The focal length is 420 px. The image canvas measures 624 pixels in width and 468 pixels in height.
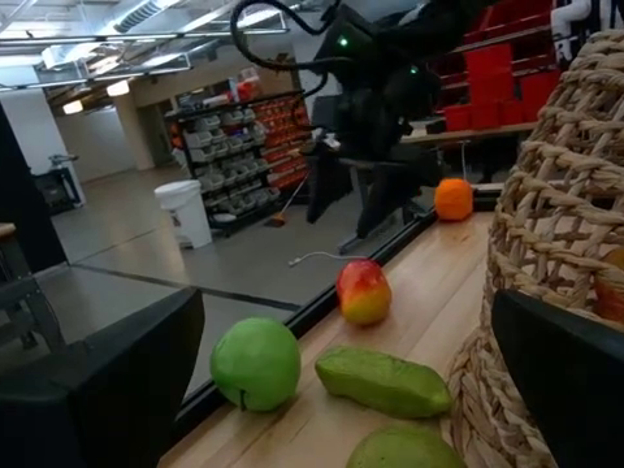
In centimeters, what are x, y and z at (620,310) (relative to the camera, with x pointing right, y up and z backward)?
(13.2, -3.3, -17.6)

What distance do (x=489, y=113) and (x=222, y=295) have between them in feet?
6.396

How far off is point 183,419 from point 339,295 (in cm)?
22.3

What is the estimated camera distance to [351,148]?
0.468m

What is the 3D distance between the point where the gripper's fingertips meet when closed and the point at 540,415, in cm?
4.6

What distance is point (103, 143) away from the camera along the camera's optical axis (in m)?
5.320

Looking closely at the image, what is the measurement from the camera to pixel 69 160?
513.2cm

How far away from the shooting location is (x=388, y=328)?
48.0cm

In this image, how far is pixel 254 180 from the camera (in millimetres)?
4583

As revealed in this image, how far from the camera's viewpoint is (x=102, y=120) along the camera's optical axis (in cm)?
529.9

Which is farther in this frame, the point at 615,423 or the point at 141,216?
the point at 141,216

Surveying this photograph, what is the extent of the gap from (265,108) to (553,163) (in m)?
4.682

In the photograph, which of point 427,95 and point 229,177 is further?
point 229,177

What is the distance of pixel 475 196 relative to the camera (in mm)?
836

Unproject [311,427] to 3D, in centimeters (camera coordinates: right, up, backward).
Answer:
(-0.1, -16.3, -35.3)

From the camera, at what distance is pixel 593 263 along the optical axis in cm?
18.2

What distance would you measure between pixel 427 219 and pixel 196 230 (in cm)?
337.8

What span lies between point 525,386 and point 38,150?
235.67 inches

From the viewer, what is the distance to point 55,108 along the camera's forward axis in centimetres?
513.9

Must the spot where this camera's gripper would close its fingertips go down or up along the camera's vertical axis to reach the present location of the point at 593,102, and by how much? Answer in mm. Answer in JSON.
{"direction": "up", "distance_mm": 86}

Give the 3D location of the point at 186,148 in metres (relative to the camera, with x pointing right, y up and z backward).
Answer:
(-1.231, 0.835, -4.151)

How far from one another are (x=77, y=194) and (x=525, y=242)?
5818mm

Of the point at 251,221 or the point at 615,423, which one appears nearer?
the point at 615,423

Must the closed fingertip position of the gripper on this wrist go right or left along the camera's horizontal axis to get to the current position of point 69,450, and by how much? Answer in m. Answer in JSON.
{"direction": "left", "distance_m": 0.045}

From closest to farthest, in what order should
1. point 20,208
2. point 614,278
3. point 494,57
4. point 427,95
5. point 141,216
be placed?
point 614,278 → point 427,95 → point 494,57 → point 20,208 → point 141,216

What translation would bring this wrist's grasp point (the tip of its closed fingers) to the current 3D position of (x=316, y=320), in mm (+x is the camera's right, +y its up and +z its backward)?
(-6, -90, -428)

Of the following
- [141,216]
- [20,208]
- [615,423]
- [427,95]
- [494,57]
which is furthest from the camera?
[141,216]
